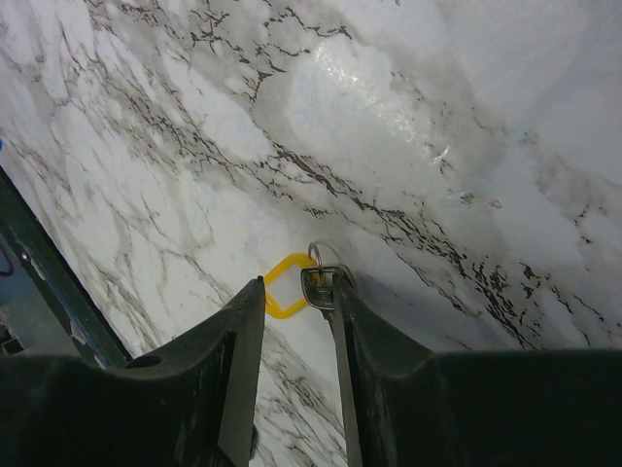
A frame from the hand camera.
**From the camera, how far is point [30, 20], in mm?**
252 mm

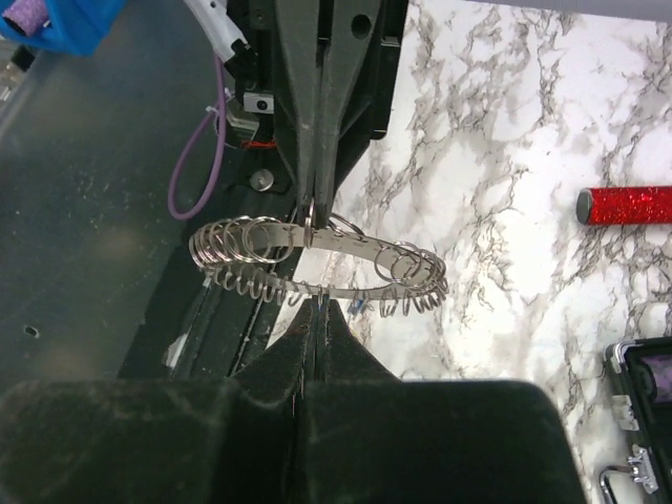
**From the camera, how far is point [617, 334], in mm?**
401 mm

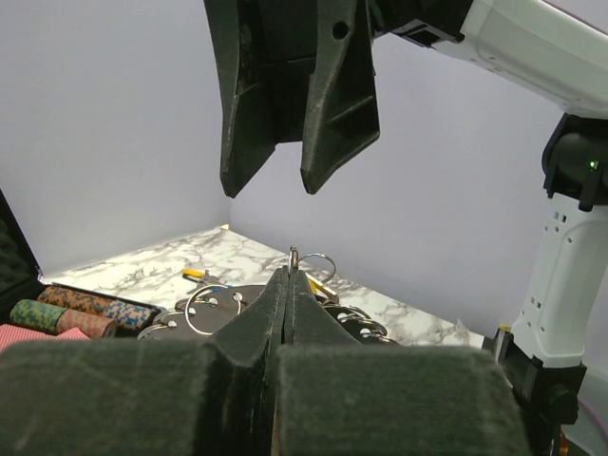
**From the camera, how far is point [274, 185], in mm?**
974 mm

